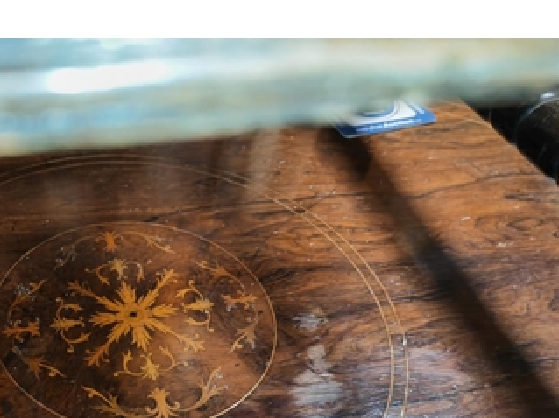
Is it the case that the blue sticker located at [386, 119] is closer to the camera than the inlaid floral medallion located at [132, 327]?
A. Yes
B. No
B.
Would the spot at [123, 331] be more than 50 centimetres from the camera in this shot?
A. Yes
B. No
A.
Give me the range from the camera to the spot at [298, 341].
A. 52.9 centimetres
B. 108.9 centimetres
B.
distance camera the spot at [249, 217]
A. 117.7 centimetres
B. 220.9 centimetres
C. 414.7 centimetres
A.
please estimate depth for the spot at [435, 189]
A. 122.3 centimetres
B. 56.8 centimetres
A.
